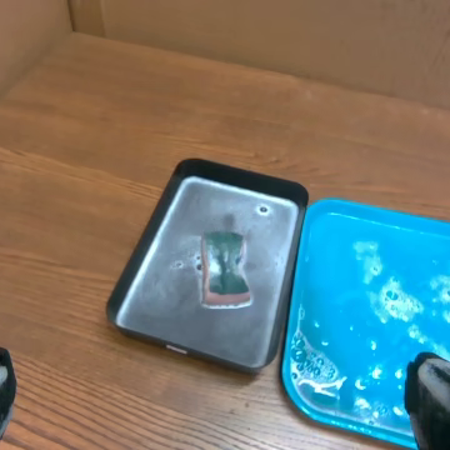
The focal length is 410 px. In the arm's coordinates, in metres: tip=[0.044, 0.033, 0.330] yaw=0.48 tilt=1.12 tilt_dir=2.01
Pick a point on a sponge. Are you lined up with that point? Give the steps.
Sponge: pixel (226, 265)
Where the gripper would land if it went straight down: below the picture
Error right in the picture ≈ 0.043 m
Error up in the picture ≈ 0.241 m
Picture right, in the arm's axes = (cos(yaw), sin(yaw)) = (cos(0.48), sin(0.48)) = (0.887, 0.462)
Picture up, in the arm's axes = (-sin(yaw), cos(yaw)) = (-0.462, 0.887)
Move = error right × picture right + error up × picture up = 0.043 × (0.887, 0.462) + 0.241 × (-0.462, 0.887) = (-0.073, 0.234) m
New position = tip + move = (0.044, 0.033) + (-0.073, 0.234) = (-0.029, 0.267) m
Length of the move = √((-0.073)² + 0.234²) = 0.245 m
Lined up (within 0.02 m)? 0.245 ≥ 0.02, so no
